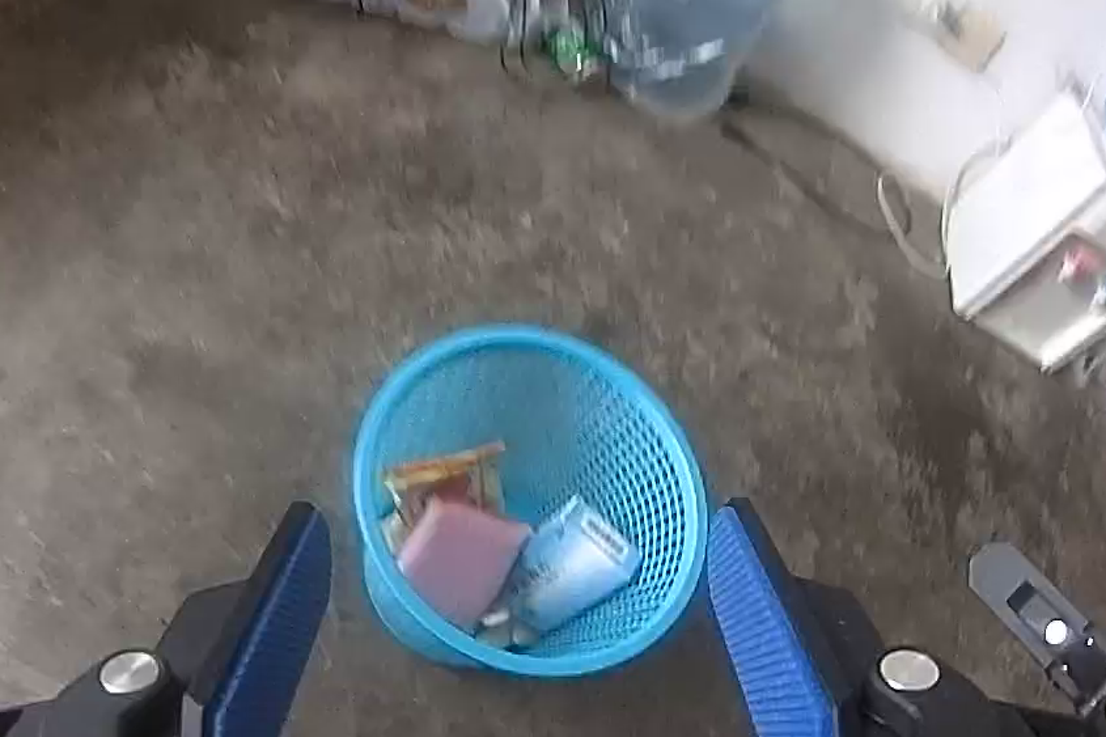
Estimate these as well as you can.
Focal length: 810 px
Should the operator aim the camera further left or right to push the white dispenser out of the frame sooner?
1) left 2) right
Answer:
1
With scissors working down from the picture's top, which of the yellow-red snack wrapper or the white dispenser do they reach first?
1) the yellow-red snack wrapper 2) the white dispenser
Answer:
2
In pixel coordinates with the origin at the top-left and y increasing downward, which has the larger y value: the white dispenser or the yellow-red snack wrapper?
1) the yellow-red snack wrapper 2) the white dispenser
Answer:
1
Pulling the white dispenser toward the side edge of the photo it's farthest from: right or left?
1) left 2) right
Answer:
1
Would it be accurate to say the pink sponge is farther from the camera than the white dispenser?
1) no 2) yes
Answer:
1
